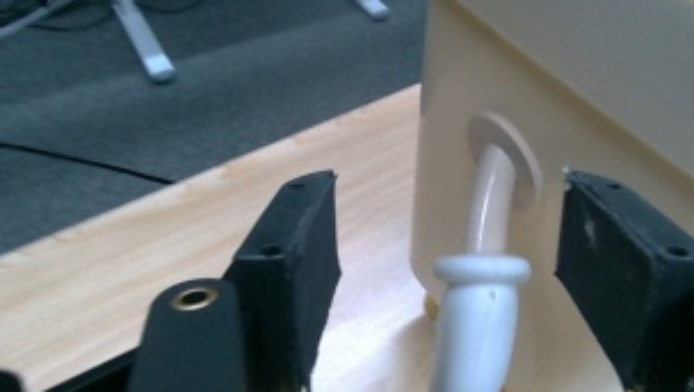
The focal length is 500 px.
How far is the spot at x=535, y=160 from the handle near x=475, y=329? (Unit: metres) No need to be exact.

~0.06 m

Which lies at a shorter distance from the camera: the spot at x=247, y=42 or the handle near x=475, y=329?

the handle near x=475, y=329

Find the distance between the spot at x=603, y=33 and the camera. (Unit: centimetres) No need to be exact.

~11 cm

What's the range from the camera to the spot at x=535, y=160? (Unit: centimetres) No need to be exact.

~16 cm

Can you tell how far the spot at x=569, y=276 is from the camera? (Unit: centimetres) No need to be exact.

~9 cm

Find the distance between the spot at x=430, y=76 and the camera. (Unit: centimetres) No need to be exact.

~19 cm

